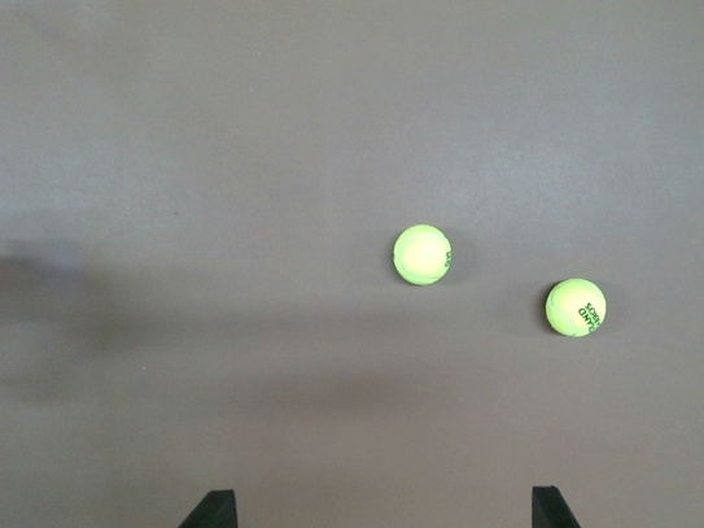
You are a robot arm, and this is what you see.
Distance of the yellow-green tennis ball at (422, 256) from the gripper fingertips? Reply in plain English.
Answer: That's about 16.4 inches.
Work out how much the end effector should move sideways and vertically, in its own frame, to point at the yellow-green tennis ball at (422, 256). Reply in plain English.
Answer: The gripper should go 0.8 inches to the right and 3.0 inches up.
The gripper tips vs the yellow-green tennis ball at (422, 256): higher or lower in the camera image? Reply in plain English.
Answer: The gripper tips are lower in the camera image.
